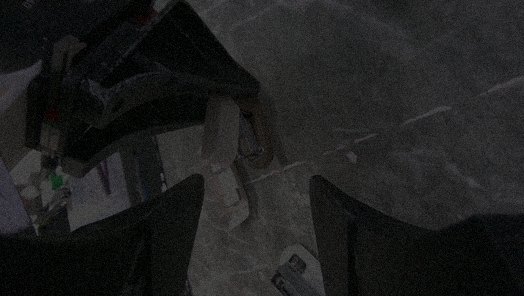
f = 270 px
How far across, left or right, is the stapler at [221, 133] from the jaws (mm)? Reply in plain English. Should be 24 millimetres to the left.
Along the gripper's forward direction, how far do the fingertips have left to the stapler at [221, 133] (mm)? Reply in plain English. 38 millimetres more.
